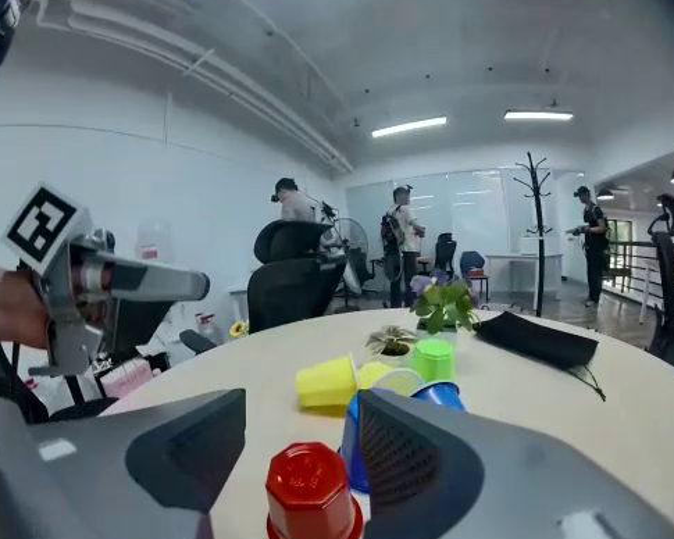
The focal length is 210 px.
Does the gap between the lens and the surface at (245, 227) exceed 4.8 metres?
no
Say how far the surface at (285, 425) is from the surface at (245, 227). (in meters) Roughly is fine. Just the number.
2.3
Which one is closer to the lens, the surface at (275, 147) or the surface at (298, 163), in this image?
surface at (275, 147)
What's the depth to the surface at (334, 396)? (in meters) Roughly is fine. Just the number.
0.2
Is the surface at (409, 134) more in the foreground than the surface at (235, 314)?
no
